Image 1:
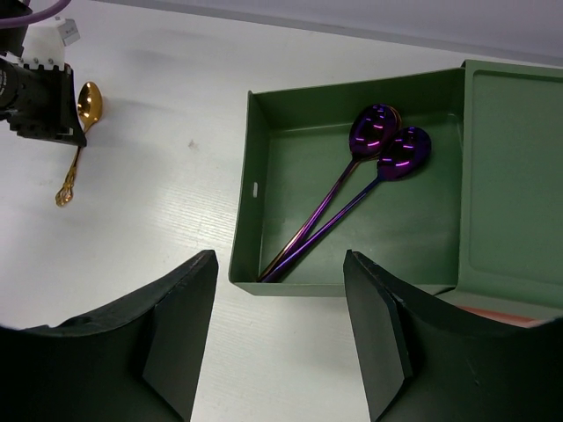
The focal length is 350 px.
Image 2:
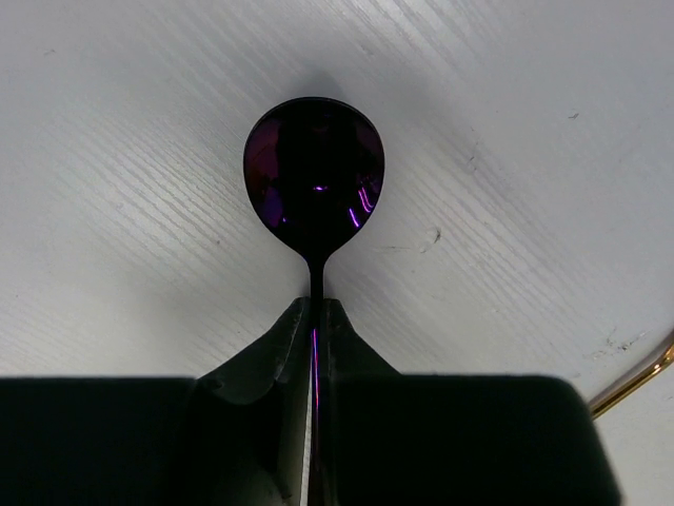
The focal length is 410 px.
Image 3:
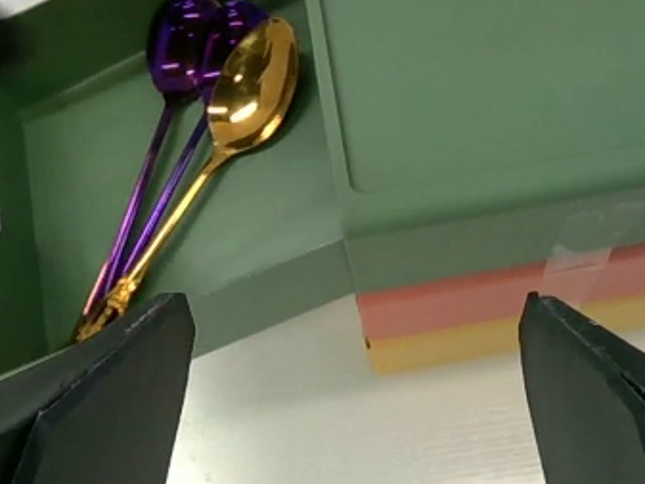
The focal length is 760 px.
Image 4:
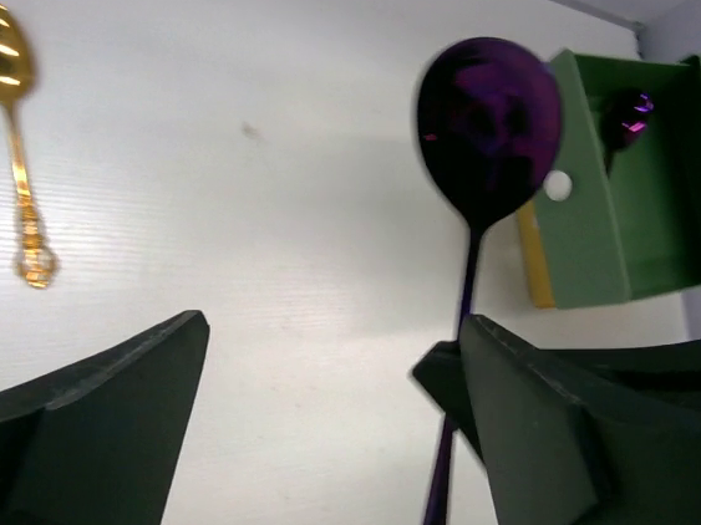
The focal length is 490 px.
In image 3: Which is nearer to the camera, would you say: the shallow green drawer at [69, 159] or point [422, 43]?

point [422, 43]

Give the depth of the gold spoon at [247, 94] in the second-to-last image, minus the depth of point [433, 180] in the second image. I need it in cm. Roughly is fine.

23

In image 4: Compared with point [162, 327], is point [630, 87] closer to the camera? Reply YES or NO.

NO

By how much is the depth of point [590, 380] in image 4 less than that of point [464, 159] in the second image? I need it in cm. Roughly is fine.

4

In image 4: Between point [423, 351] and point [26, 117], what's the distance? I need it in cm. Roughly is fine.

39

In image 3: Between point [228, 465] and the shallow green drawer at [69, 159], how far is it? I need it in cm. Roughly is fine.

20

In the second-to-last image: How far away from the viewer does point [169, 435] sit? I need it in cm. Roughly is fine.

14

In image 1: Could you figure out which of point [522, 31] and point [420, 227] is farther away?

point [522, 31]

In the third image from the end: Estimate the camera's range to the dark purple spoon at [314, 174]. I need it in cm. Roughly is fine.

12

